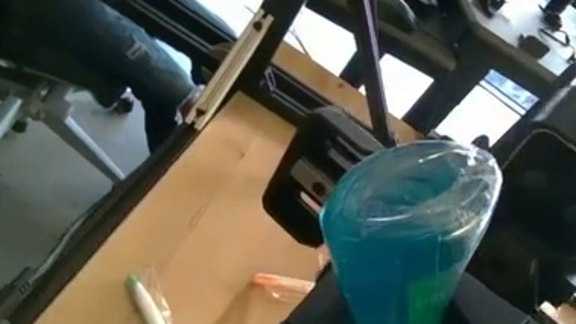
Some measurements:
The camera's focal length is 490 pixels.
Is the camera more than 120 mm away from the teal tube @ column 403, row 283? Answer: No.
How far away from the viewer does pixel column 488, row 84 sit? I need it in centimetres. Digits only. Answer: 91.1
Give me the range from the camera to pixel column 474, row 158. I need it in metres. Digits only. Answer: 0.079
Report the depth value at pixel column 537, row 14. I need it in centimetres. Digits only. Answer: 110.8
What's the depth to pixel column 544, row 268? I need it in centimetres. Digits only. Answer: 18.6
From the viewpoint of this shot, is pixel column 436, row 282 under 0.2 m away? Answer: Yes.
